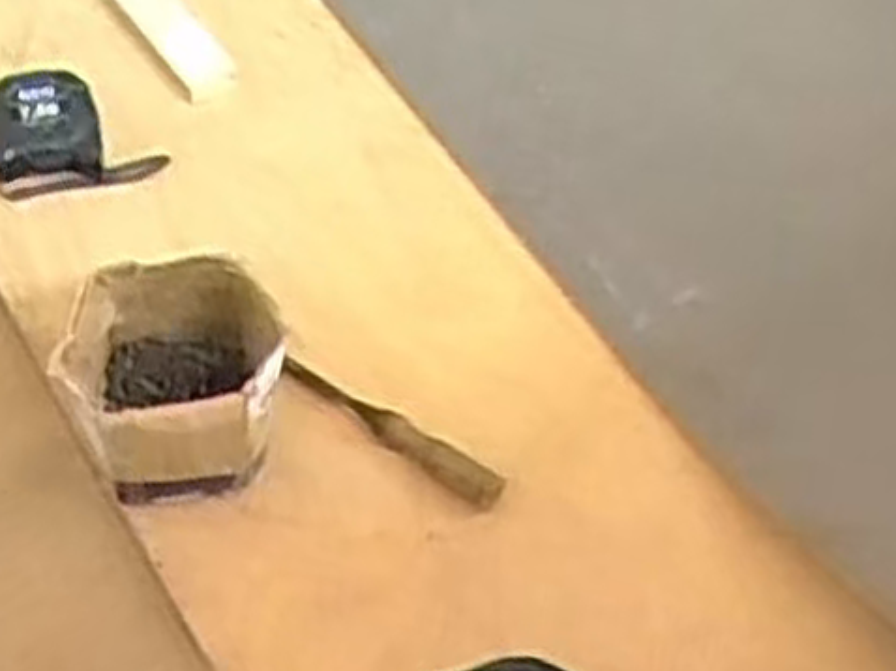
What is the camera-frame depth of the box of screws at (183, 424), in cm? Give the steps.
Edges: (174, 258), (173, 497)
Actual span parallel to the image plane: about 14.9 cm
Span in pixels = sqrt((174 - 173)^2 + (497 - 258)^2) = 239 px
Focal length: about 1510 px
Depth = focal length * actual span / span in pixels = 1510 * 14.9 / 239 = 94.1 cm
